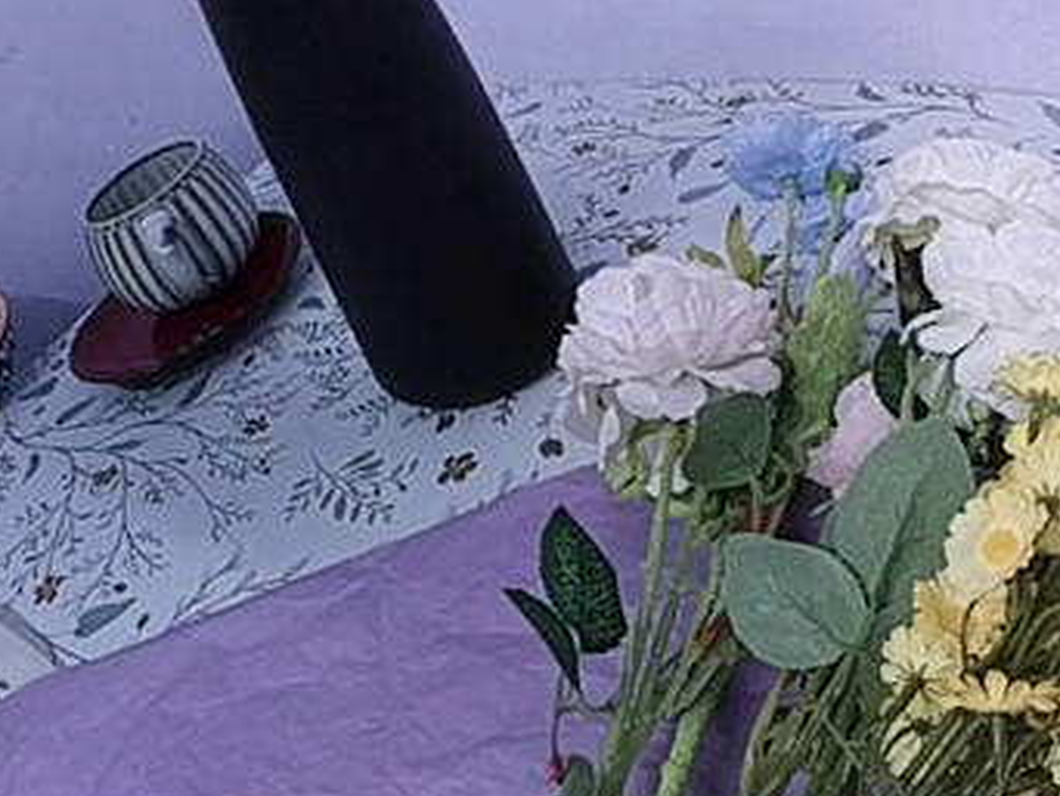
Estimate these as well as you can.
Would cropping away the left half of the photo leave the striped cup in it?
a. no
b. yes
a
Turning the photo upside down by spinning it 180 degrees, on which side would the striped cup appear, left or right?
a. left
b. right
b
